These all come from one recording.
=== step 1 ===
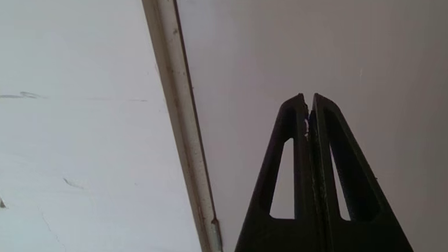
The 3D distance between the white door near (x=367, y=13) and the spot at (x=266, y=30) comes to 142 millimeters.
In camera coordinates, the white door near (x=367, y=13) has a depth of 483 millimeters.
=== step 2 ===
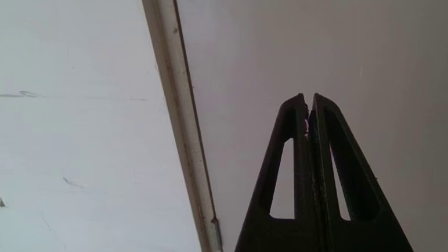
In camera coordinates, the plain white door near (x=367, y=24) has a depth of 494 millimeters.
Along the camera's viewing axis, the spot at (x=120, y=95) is 620 millimeters out.
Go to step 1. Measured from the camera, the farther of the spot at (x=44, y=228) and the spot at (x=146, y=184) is the spot at (x=44, y=228).
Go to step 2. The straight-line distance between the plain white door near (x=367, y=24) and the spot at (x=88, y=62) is 411 millimeters.
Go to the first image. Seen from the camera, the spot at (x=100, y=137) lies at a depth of 690 millimeters.
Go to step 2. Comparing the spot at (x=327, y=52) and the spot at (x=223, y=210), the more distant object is the spot at (x=223, y=210).
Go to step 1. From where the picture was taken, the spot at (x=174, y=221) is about 812 millimeters away.
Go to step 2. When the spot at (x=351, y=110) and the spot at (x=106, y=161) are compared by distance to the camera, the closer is the spot at (x=351, y=110).
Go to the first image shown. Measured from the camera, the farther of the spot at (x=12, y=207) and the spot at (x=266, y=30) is the spot at (x=12, y=207).
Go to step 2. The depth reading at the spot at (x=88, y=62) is 592 millimeters.
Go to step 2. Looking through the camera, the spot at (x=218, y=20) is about 536 millimeters away.
